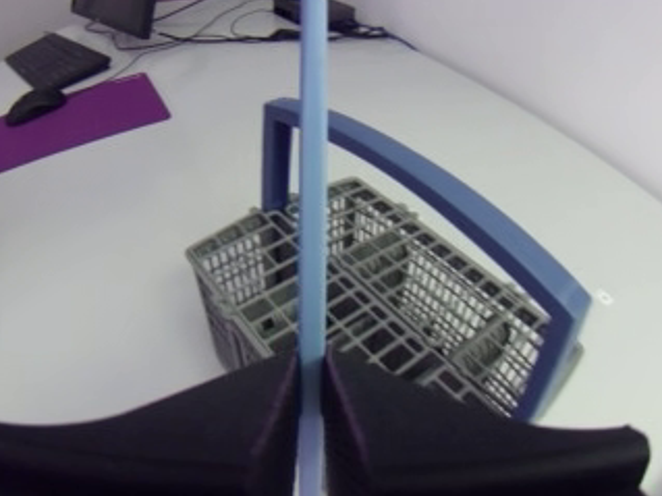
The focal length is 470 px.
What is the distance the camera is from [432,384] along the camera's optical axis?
0.233 metres

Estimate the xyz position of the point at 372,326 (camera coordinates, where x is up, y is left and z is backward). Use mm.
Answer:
(-45, -23, -264)

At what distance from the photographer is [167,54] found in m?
0.940

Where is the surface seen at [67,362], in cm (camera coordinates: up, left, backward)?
(-10.3, 23.3, -36.4)

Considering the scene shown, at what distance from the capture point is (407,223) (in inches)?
12.99

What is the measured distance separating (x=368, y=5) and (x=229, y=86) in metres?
0.502

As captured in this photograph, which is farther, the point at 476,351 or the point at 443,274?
the point at 443,274

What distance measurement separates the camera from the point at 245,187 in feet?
1.846

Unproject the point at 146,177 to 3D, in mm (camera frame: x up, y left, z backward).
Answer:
(91, 239, -576)

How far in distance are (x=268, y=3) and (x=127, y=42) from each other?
1.581 feet

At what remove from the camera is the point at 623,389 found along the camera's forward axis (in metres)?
0.356

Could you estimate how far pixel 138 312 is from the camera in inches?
16.22

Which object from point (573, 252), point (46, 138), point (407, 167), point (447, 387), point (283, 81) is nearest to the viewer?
point (407, 167)

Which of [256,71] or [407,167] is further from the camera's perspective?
[256,71]

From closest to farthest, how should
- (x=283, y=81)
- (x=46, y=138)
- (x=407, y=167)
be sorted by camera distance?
(x=407, y=167), (x=46, y=138), (x=283, y=81)

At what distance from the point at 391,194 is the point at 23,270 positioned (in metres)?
0.436

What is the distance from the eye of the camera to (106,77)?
33.52 inches

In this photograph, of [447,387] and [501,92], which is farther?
[501,92]

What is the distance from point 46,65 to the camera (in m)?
0.887

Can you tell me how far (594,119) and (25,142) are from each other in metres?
0.930

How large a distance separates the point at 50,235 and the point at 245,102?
0.390m

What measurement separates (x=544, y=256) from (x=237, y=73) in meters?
0.790

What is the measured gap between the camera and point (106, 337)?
38.8cm
